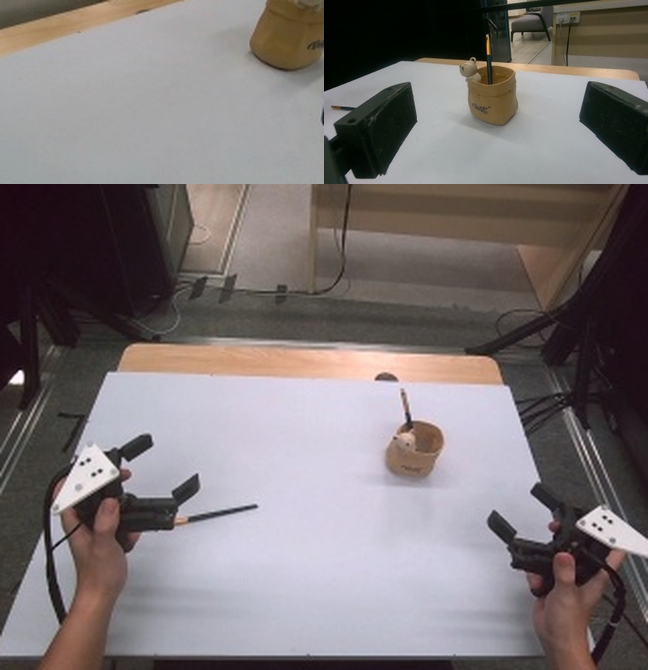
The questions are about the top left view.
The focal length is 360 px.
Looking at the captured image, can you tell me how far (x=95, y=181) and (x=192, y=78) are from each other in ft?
0.56

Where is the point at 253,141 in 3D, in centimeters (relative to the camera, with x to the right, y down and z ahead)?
(7.6, 4.1, 32.5)

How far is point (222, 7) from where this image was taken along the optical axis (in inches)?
22.10

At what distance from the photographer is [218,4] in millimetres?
573

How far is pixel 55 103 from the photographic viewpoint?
0.33 metres

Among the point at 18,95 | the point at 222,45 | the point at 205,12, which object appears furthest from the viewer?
the point at 205,12

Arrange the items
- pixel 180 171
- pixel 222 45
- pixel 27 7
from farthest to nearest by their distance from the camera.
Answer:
pixel 27 7
pixel 222 45
pixel 180 171

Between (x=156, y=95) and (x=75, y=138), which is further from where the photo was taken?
(x=156, y=95)

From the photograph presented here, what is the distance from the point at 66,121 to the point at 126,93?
0.231 ft

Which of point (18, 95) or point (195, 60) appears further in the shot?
point (195, 60)

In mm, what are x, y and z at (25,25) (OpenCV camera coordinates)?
(-196, -95, 490)

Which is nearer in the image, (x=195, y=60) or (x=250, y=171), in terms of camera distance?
(x=250, y=171)

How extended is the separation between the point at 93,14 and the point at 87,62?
0.18 metres

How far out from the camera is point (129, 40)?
17.57 inches

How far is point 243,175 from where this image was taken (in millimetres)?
293

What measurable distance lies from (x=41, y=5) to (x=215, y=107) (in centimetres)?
199.2

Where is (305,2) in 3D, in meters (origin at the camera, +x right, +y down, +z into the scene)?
(0.143, -0.091, 0.379)

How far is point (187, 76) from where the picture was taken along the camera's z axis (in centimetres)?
39.4

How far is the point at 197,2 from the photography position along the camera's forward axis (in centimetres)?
57.0

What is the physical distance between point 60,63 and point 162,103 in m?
0.12

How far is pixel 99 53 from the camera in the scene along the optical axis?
0.41m

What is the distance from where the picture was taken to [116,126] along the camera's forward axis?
31.7 cm

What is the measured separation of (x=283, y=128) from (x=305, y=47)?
0.11 m
